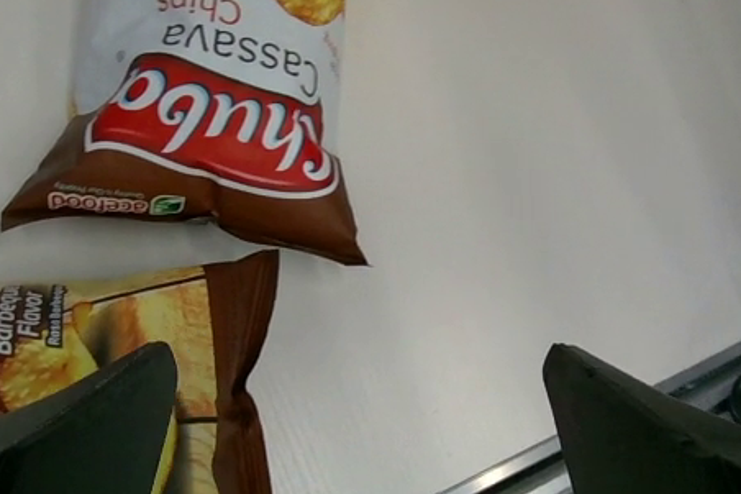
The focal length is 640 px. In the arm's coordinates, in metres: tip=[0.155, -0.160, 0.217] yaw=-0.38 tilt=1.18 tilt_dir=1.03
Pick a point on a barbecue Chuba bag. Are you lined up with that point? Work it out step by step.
Barbecue Chuba bag: at (199, 447)
Going straight down, the gripper lands at: (243, 409)
Offset right in the image: about -0.020 m
Offset up in the image: about -0.017 m
Image right, in the arm's axes = (cos(yaw), sin(yaw)) = (cos(-0.38), sin(-0.38)) = (0.929, -0.371)
Image up, in the arm's axes = (-sin(yaw), cos(yaw)) = (0.371, 0.929)
Move = offset right * image right + offset up * image up = -0.020 * (0.929, -0.371) + (-0.017) * (0.371, 0.929) = (-0.025, -0.008) m
Target = tip + move = (0.155, -0.160) + (-0.025, -0.008) = (0.130, -0.168) m
Distance to move = sqrt((-0.025)^2 + (-0.008)^2) = 0.026 m
Lined up (within 0.02 m)? 0.026 >= 0.02, so no
